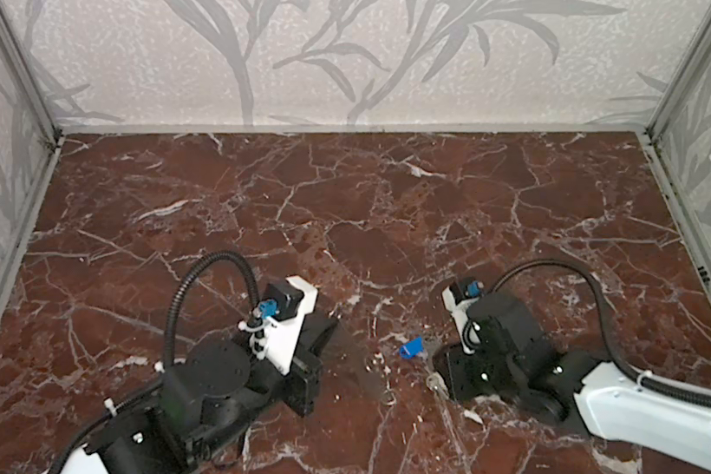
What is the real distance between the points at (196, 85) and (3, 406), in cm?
62.5
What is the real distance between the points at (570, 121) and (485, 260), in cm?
40.6
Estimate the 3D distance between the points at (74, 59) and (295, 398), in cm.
78.7
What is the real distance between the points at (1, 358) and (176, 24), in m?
0.59
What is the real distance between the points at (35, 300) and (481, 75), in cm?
86.4
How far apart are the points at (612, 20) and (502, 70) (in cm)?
20.1
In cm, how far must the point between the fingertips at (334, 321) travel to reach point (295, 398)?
10.7
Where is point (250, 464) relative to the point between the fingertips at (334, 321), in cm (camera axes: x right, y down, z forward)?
-11.0, 21.2, 11.2
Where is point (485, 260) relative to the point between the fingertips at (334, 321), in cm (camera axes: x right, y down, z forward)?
25.4, -3.3, 32.5
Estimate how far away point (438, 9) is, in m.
1.08
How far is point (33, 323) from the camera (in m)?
0.98
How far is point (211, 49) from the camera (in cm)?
114.1
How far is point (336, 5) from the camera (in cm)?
107.3
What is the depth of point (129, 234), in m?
1.09
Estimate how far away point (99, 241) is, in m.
1.07
